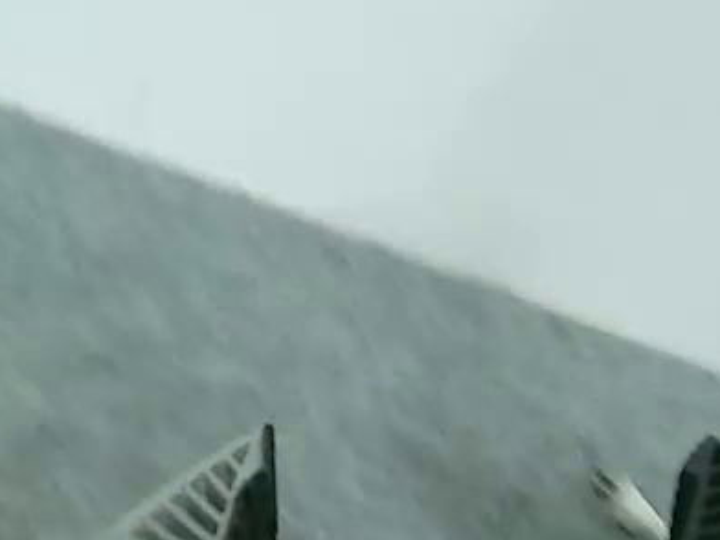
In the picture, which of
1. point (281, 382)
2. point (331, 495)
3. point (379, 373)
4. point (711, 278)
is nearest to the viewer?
point (331, 495)

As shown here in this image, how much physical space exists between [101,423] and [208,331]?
0.268 ft

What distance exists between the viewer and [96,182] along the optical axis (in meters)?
0.40

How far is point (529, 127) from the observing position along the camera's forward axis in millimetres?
507

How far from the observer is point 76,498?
24.8cm

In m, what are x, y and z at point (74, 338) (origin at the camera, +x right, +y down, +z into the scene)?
(-0.105, 0.025, 0.303)

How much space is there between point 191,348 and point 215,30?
0.620 feet

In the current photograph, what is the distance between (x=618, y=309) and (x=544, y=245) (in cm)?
8.9

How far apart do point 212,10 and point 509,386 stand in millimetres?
256

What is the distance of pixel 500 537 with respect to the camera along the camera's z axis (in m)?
0.35

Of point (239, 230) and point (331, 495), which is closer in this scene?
point (331, 495)

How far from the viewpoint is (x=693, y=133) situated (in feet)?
1.74

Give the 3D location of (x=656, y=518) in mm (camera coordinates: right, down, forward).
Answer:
(152, 128, 420)

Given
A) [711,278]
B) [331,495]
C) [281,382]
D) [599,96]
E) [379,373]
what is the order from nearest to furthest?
[331,495] < [281,382] < [379,373] < [599,96] < [711,278]

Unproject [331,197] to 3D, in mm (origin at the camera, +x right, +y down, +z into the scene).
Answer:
(-17, -44, 507)

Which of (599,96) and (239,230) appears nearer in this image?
(239,230)

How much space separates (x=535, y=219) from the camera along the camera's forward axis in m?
0.54

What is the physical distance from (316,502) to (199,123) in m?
0.24

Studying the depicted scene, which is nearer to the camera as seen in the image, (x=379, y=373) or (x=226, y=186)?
(x=379, y=373)

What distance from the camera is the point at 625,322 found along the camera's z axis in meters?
0.61

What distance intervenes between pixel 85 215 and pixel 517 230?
285mm

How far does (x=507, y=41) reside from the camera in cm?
47.5

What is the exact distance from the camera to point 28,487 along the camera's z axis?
24.3 centimetres
